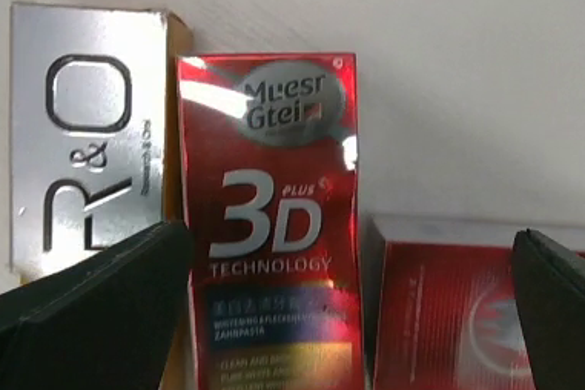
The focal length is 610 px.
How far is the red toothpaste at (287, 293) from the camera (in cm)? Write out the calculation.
Actual size ≈ 5.3 cm
Edge pixels: (192, 296), (358, 291)
Size in pixels = sqrt((358 - 192)^2 + (296 - 291)^2) = 166 px
Distance from the camera = focal length * actual size / size in pixels = 610 * 5.3 / 166 = 19.5 cm
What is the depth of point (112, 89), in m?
0.184
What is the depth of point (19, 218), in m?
0.184
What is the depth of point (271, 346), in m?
0.198
